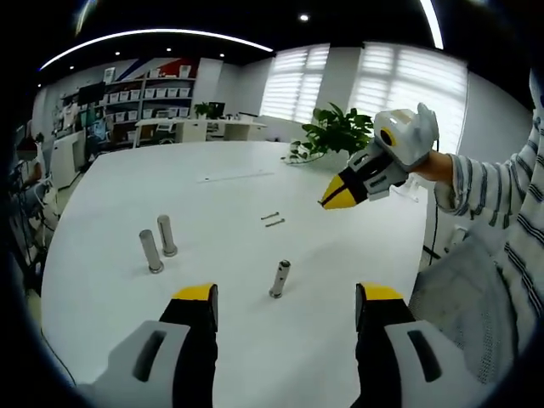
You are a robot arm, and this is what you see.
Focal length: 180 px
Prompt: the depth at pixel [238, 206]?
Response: approximately 41 cm

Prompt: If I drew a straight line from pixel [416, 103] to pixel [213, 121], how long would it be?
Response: approximately 320 cm

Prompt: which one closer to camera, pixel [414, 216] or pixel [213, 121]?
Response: pixel [414, 216]

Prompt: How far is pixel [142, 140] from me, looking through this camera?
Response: approximately 325 cm

